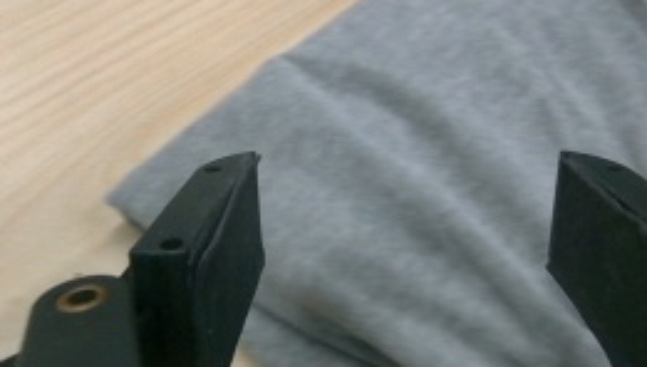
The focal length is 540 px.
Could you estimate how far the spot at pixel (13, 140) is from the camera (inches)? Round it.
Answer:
7 in
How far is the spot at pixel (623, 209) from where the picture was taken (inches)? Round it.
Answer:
3 in
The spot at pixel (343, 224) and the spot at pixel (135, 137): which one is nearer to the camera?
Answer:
The spot at pixel (343, 224)
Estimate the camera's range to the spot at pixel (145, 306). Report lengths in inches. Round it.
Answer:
3 in
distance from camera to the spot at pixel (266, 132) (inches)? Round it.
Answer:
7 in
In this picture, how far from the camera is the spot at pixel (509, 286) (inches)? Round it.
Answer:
6 in
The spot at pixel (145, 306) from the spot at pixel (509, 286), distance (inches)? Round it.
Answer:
4 in
